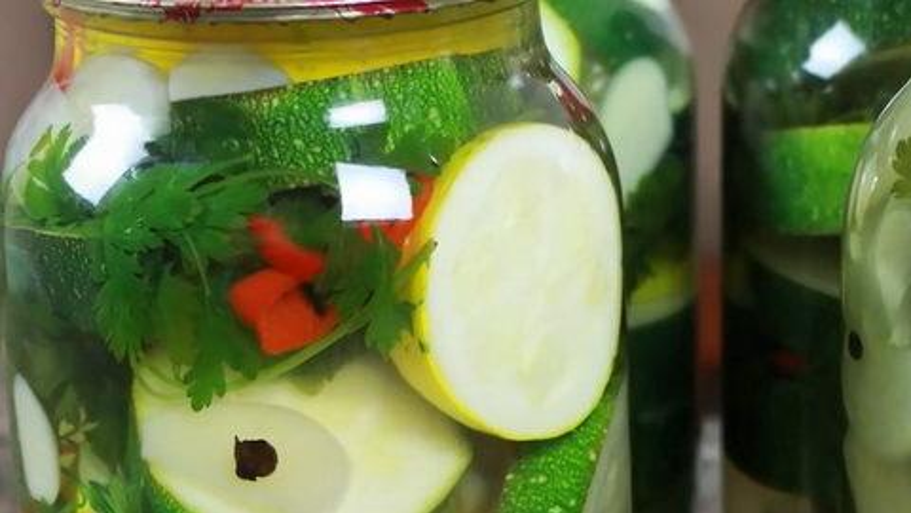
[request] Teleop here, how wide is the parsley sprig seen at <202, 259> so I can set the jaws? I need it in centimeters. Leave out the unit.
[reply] 3.2
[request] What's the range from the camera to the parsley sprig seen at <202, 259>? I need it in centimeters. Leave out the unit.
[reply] 41.5
